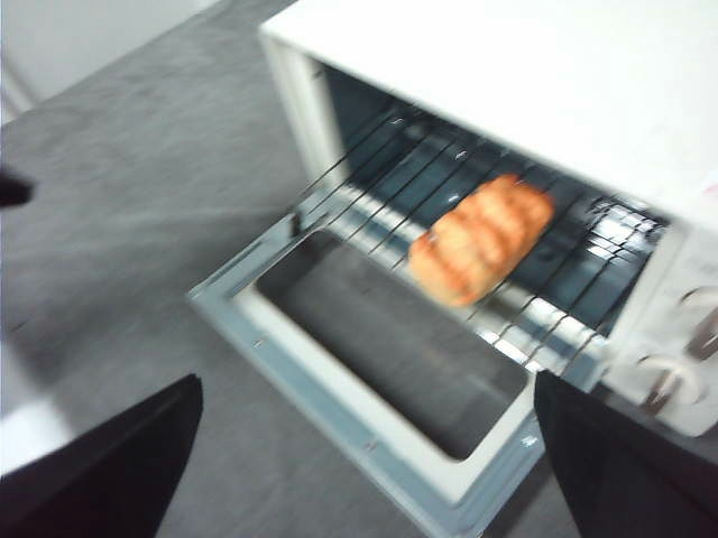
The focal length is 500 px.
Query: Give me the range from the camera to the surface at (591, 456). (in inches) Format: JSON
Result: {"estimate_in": 3.8}
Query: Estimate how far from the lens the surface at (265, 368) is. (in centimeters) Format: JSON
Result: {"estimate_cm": 38.8}
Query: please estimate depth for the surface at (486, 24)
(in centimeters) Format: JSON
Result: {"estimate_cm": 31.7}
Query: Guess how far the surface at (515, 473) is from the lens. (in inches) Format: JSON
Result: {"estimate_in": 12.8}
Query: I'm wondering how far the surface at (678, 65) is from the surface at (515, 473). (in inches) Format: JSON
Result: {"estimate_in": 10.1}
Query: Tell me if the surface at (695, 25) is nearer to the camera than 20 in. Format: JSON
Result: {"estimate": true}
